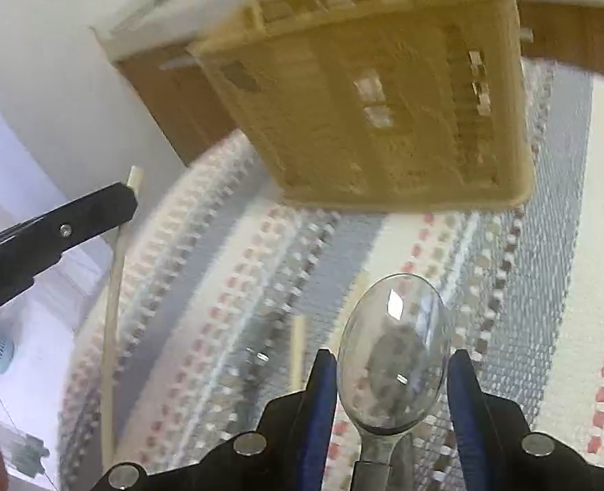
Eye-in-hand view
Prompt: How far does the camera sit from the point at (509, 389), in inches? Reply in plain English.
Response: From the viewpoint of this photo, the point at (509, 389) is 7.2 in away.

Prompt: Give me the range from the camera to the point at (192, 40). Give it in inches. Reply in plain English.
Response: The point at (192, 40) appears at a camera distance of 24.2 in.

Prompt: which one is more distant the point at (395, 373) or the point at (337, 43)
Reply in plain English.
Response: In terms of distance to the camera, between the point at (395, 373) and the point at (337, 43) the larger belongs to the point at (337, 43).

